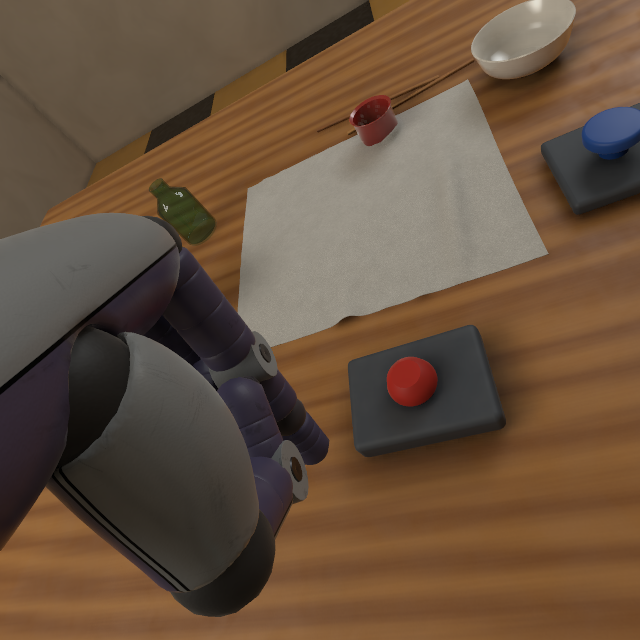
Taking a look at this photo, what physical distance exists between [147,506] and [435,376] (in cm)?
40.2

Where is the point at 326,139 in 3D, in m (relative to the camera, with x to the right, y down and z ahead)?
(0.012, -0.340, 0.866)

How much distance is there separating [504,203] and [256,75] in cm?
300.5

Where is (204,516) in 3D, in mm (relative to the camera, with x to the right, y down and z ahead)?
(-21, 36, 85)

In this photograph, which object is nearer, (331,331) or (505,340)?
(505,340)

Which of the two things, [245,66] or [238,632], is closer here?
[238,632]

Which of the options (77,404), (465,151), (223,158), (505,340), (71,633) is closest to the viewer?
(77,404)

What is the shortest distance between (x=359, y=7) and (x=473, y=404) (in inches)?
125.59

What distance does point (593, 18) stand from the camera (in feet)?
2.255

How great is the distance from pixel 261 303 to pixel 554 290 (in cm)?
40.3

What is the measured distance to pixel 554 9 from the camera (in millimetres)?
675

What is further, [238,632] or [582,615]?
[238,632]

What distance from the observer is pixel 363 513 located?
464 millimetres

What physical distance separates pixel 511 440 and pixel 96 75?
3.712 metres

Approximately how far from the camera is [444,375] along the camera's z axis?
462 millimetres

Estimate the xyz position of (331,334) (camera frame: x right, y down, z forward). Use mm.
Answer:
(15, 19, 608)

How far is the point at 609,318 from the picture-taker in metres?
0.449

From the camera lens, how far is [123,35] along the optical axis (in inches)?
117.57

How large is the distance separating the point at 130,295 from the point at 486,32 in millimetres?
820

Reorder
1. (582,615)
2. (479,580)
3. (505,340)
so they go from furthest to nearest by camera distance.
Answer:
(505,340) → (479,580) → (582,615)

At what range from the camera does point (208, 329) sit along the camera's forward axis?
0.141 m

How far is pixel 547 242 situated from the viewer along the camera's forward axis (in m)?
0.526

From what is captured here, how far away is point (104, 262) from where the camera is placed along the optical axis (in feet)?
0.298
